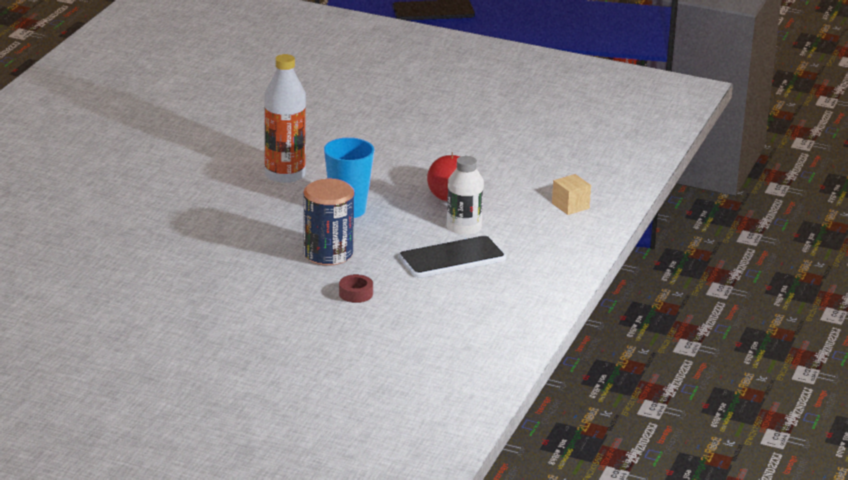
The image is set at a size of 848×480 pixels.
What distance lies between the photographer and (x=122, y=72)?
402.6 cm

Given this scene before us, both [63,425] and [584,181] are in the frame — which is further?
[584,181]

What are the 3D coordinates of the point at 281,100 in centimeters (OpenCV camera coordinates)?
(-21.9, -21.4, 363.4)

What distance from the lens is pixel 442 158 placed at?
3.644m

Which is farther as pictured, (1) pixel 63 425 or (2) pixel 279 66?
(2) pixel 279 66

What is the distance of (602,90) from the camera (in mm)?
4020

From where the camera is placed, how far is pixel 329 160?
3.562 metres

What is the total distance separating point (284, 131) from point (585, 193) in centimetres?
47.4

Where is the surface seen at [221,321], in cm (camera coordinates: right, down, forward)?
(-28.6, 11.5, 334.1)

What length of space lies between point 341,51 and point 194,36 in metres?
0.263

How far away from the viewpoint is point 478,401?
3.184 m

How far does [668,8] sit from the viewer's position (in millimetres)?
4852

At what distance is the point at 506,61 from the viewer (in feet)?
13.478

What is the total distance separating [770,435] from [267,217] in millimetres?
1165

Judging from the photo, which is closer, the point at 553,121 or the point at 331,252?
the point at 331,252

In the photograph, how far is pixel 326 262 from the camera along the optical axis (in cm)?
347.7

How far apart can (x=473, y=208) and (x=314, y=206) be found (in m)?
0.263
